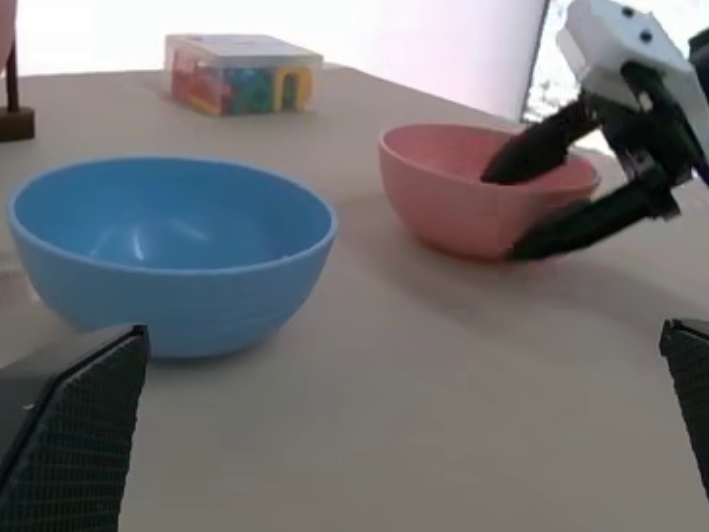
What's the range from the camera to the surface at (x=413, y=285) in cm? Answer: 40.0 cm
What's the range from the camera to the surface at (x=611, y=51) in cm? Answer: 36.9 cm
What's the range from the camera to the surface at (x=413, y=202) in cm? Answer: 42.6 cm
What's the range from the camera to the surface at (x=440, y=351) in cm? Answer: 34.1 cm
What's the range from the camera to the surface at (x=82, y=476) in cm? Answer: 7.8 cm
What's the range from the camera to the surface at (x=212, y=227) in cm? Answer: 37.9 cm
Work out how far the surface at (x=2, y=490) is from the camera's viewpoint. [cm] Answer: 6.2 cm
